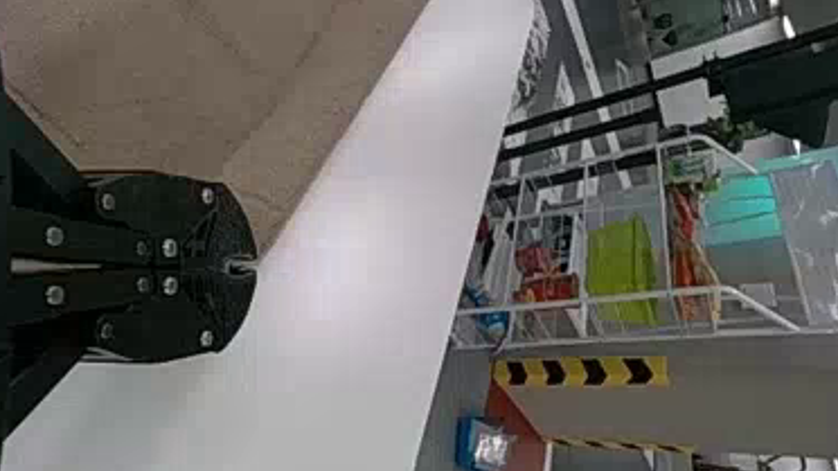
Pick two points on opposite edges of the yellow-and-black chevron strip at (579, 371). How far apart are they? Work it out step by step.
Actual span ≈ 79.8 cm
Endpoints: (494, 371), (665, 371)
Span in pixels = 665 - 494 = 171 px
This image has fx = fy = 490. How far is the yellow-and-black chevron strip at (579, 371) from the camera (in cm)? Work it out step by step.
Depth = focal length × actual span / span in pixels = 490 × 79.8 / 171 = 228.7 cm
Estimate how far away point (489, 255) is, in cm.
228.6
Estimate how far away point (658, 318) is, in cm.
165.1
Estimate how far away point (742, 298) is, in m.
1.408
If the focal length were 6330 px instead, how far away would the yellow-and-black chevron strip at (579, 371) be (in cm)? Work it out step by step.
Depth = focal length × actual span / span in pixels = 6330 × 79.8 / 171 = 2954.0 cm
